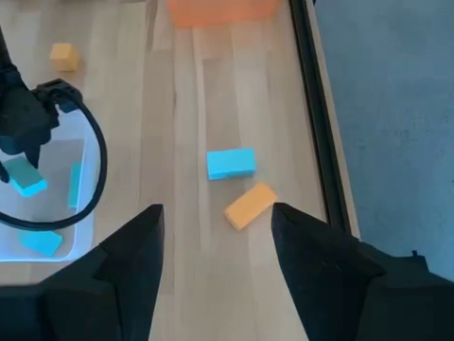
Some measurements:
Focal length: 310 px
Measured from the fingertips, the orange block @ (254, 202) is 0.28 metres away.
